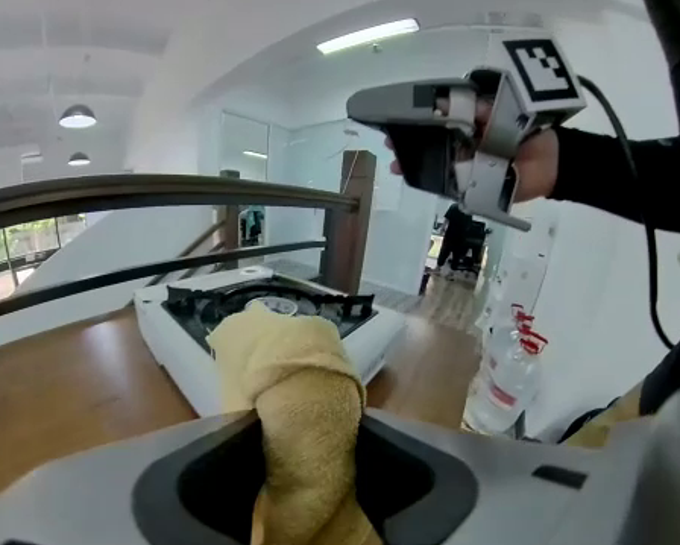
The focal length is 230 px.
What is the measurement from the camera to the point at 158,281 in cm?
162.9

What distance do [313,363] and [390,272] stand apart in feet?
11.02

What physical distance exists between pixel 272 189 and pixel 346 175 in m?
0.66

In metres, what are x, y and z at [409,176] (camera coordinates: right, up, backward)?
(0.072, 0.098, -0.230)

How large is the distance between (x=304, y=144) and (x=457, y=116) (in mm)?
4215

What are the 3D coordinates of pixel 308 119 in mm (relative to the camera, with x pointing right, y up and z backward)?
(-447, 2630, -3557)

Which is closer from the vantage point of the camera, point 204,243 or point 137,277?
point 137,277

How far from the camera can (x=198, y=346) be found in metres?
0.19

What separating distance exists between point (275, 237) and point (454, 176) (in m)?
4.11

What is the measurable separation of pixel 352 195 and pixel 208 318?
1.18 meters

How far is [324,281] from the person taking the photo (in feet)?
3.94

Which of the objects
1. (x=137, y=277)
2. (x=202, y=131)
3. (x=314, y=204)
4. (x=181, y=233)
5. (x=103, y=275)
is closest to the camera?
(x=103, y=275)

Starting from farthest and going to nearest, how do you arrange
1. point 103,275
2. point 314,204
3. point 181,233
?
1. point 181,233
2. point 314,204
3. point 103,275

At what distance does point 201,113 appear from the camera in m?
2.43

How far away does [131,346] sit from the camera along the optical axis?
257 mm

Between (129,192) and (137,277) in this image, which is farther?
(137,277)

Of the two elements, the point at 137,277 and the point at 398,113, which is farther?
the point at 137,277

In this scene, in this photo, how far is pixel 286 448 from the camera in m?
0.07

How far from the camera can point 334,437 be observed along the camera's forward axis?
0.07 m

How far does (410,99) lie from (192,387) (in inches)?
12.39

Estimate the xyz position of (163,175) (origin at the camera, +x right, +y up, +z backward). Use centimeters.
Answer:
(-41.8, 25.3, -44.2)

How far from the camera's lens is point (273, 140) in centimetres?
365.3

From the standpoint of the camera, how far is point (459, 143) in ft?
0.66
